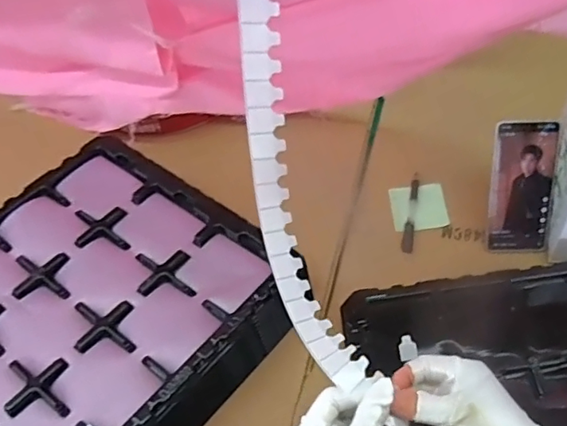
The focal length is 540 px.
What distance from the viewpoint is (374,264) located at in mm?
687

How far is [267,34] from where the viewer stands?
44.0 cm

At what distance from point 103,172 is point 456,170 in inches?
18.13

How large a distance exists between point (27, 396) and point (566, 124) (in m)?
0.64

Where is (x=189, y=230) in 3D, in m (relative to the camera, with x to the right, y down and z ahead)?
(-0.103, 0.024, 0.657)

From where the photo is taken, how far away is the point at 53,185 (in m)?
0.73

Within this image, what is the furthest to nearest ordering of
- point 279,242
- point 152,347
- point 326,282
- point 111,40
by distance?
point 111,40 > point 326,282 > point 152,347 > point 279,242

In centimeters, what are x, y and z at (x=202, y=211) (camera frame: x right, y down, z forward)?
(-9.0, 0.2, 67.0)

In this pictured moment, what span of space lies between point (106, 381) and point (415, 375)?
31.4 centimetres

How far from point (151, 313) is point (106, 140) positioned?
10.38 inches

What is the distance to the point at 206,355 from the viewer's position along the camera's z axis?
550 mm

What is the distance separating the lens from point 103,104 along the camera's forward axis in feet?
2.78

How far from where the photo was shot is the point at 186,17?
0.77 m

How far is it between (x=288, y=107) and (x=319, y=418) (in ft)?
1.93

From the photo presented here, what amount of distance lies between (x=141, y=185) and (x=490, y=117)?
1.543 ft

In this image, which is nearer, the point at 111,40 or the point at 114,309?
the point at 114,309

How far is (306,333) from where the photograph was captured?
1.441 ft

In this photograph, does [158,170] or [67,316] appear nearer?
[67,316]

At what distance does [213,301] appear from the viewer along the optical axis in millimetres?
592

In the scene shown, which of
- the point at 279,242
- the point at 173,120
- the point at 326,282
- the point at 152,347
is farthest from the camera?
the point at 173,120

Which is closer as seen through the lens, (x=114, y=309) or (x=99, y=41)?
(x=114, y=309)

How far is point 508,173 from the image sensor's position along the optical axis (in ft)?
2.08

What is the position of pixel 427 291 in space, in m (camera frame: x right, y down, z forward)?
(0.161, 0.088, 0.581)
